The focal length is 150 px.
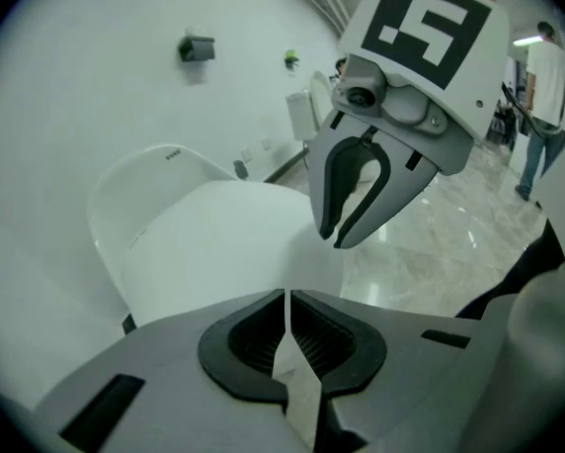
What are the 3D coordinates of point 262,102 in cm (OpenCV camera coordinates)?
(-16.4, -97.1, 95.4)

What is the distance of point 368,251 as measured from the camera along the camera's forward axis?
63.3 centimetres

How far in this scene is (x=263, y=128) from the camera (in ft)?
3.442

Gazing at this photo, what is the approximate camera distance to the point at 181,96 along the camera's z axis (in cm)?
50.8

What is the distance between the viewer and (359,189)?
3.246 ft

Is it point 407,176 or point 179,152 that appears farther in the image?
point 179,152

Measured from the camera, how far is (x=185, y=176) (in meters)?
0.384

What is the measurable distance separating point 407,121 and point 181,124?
88.9cm

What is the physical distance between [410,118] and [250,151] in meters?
1.105

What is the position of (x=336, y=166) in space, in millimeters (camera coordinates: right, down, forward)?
(48, -53, 123)

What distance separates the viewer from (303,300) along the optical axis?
0.314 ft

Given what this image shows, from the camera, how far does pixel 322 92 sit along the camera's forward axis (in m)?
0.862

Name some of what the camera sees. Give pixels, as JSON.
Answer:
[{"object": "person", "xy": [542, 114]}]

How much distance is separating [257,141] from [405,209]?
1126 mm

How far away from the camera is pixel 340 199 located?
137 mm

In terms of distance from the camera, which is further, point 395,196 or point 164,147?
point 164,147

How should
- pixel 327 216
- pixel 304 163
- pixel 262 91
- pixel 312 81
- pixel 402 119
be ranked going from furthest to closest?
1. pixel 304 163
2. pixel 262 91
3. pixel 312 81
4. pixel 327 216
5. pixel 402 119

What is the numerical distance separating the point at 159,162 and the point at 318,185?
0.454 m
